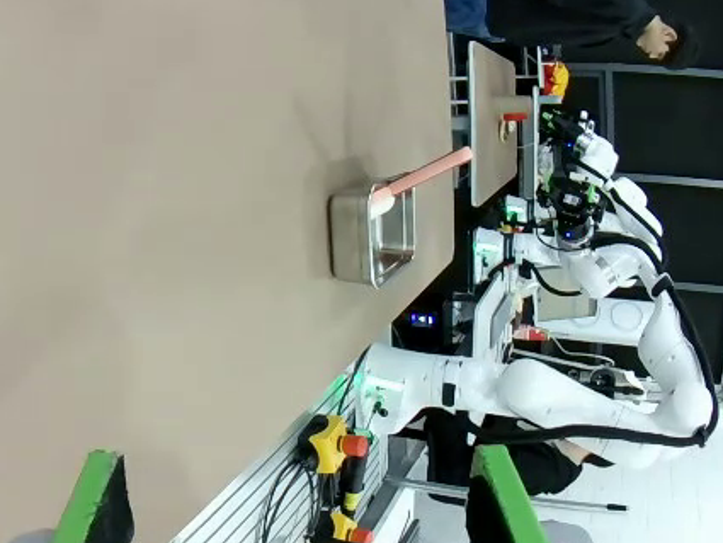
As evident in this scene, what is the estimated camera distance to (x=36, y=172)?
1.087ft

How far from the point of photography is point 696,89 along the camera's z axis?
4.120 meters

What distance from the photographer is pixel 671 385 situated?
1.118 m

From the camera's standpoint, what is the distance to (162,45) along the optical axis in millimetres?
431

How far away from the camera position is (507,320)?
115.42 inches

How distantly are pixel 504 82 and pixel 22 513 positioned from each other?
2.850 metres

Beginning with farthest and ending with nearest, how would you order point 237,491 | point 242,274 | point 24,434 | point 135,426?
point 237,491 > point 242,274 > point 135,426 > point 24,434

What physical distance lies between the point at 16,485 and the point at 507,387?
3.168 ft

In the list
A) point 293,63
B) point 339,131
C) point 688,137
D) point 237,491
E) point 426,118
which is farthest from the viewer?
point 688,137

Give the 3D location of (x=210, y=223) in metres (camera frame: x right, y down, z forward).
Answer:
(-0.127, -0.041, 0.508)

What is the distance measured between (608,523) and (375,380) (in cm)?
249.7

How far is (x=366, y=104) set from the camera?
0.824m

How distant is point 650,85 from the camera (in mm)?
4316

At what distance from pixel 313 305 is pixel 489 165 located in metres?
1.916

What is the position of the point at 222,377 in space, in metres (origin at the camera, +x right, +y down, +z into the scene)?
(-0.123, 0.094, 0.534)

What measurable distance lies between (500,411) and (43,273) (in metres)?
0.995

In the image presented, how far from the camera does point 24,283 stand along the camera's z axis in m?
0.328

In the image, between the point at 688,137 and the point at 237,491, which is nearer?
the point at 237,491

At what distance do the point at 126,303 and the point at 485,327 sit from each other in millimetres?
2187

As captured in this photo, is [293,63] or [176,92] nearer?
[176,92]

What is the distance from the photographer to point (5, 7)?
0.965 feet

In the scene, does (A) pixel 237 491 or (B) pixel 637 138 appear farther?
(B) pixel 637 138

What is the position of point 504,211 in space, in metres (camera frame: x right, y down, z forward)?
(0.641, -0.266, 2.710)
